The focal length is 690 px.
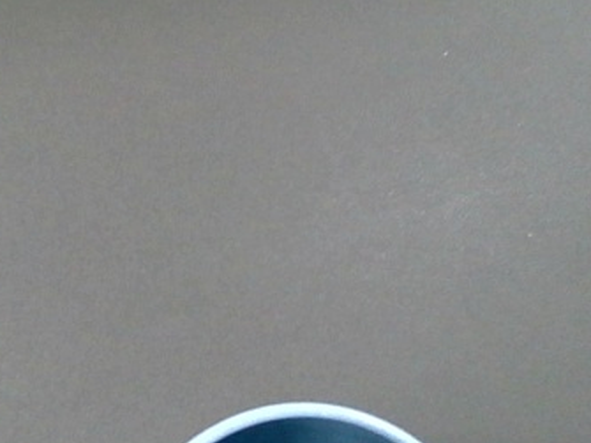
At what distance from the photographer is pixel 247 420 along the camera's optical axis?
206 millimetres

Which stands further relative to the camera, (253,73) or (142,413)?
(253,73)

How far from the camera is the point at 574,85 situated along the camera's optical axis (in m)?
0.331

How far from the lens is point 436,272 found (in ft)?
0.919

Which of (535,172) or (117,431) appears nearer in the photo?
(117,431)

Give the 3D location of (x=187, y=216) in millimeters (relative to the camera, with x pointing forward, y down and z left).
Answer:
(264, -2, 42)

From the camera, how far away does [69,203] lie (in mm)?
254

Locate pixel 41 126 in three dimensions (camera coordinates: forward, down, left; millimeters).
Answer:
(262, -38, 101)

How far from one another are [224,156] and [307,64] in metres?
0.059

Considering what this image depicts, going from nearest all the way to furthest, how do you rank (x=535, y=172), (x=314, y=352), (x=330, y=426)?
(x=330, y=426)
(x=314, y=352)
(x=535, y=172)

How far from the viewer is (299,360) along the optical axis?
253mm

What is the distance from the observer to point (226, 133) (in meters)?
0.281

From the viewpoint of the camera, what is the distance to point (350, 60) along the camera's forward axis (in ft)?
1.011

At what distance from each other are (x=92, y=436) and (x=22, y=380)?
0.104ft

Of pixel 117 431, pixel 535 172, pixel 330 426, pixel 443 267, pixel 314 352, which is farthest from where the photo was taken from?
pixel 535 172

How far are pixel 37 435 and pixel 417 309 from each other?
0.148 meters

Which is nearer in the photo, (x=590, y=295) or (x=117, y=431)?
(x=117, y=431)

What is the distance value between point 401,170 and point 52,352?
0.158 meters

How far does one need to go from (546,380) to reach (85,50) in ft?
0.742

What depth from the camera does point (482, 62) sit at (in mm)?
324

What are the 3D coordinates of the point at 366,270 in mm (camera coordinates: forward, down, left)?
(273, 19, -27)

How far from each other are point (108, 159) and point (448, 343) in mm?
150

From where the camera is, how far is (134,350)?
0.240 metres
